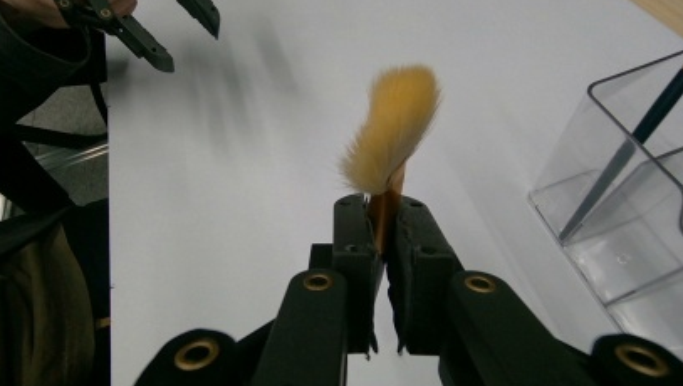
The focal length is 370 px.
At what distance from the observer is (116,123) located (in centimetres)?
36.2

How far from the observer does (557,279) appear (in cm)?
22.5

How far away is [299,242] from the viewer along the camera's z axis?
265 mm

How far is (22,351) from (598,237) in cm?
45.6

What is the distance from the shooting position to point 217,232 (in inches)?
11.08

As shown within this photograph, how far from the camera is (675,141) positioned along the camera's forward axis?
0.855 ft

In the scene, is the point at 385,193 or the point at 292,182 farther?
the point at 292,182

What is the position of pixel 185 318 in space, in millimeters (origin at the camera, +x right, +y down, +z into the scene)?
(-108, 87, 251)

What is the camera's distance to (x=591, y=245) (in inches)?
8.11

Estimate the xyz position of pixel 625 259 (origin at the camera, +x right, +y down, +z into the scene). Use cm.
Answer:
(14.4, 3.4, 18.4)

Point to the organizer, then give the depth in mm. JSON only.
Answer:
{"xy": [623, 239], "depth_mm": 180}

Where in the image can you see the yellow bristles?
(391, 130)

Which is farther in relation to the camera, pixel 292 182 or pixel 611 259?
pixel 292 182

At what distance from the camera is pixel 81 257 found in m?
0.394

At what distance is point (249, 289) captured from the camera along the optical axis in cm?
25.4

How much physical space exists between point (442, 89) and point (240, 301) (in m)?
0.237

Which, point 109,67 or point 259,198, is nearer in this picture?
point 259,198

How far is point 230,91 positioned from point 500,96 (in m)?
0.249

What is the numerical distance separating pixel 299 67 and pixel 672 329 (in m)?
0.334
